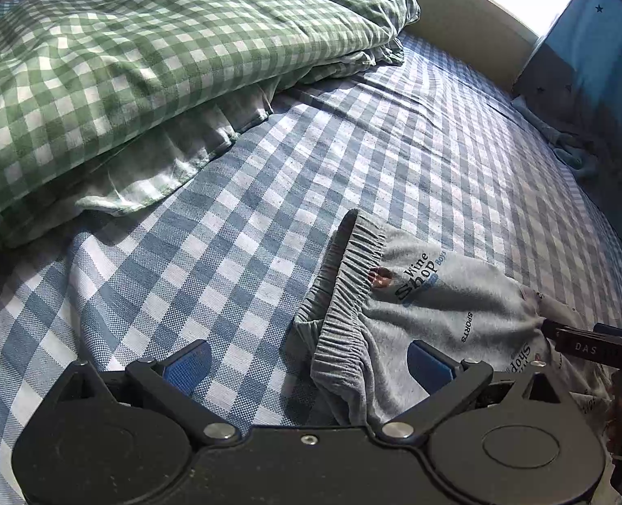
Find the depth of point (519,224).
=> ~33.9 cm
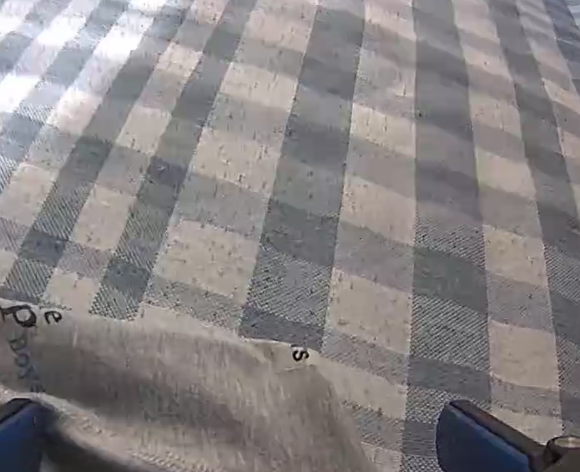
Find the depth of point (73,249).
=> ~19.6 cm
